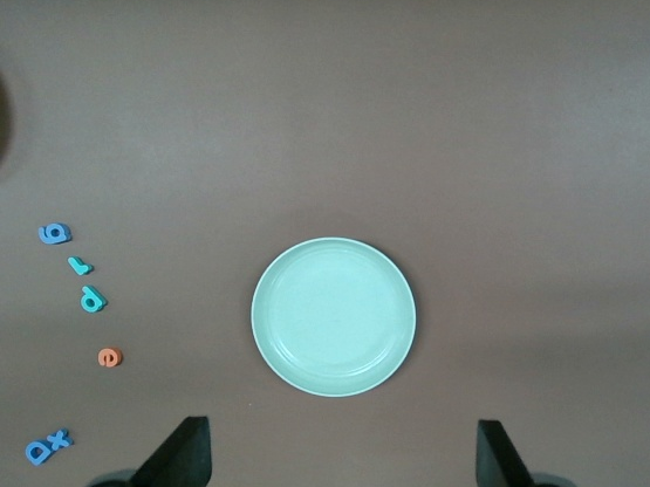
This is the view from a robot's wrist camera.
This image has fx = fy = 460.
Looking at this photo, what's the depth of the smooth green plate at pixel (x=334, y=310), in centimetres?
56.4 centimetres
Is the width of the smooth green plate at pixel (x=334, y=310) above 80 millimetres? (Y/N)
Y
